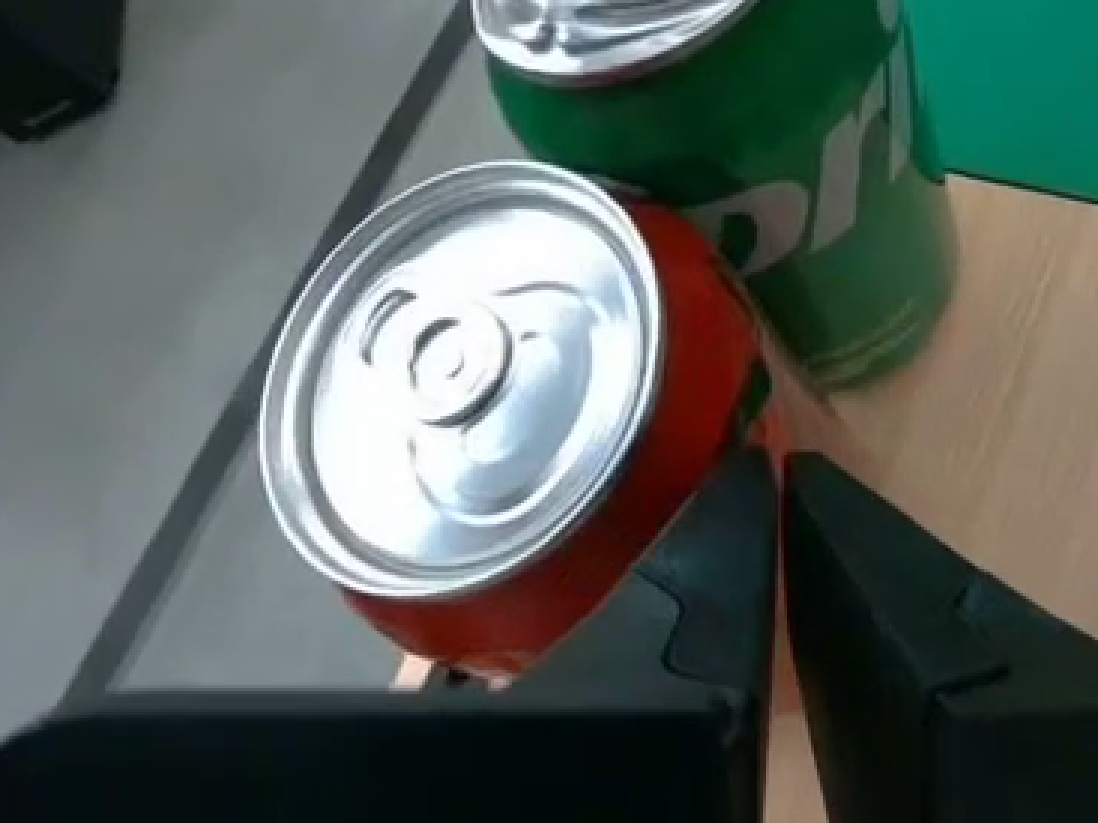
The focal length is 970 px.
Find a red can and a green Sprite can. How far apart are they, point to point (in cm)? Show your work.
Red can: pixel (486, 414), depth ≈ 10.4 cm
Green Sprite can: pixel (725, 58), depth ≈ 12.1 cm
Gap across the image ≈ 5.0 cm
Depth gap = 12.1 - 10.4 = 1.7 cm
Distance = √(gap across the image² + depth gap²) = √(5.0² + 1.7²) = 5.3 cm
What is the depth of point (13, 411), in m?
1.674
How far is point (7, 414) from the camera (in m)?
1.677
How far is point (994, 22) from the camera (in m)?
0.300
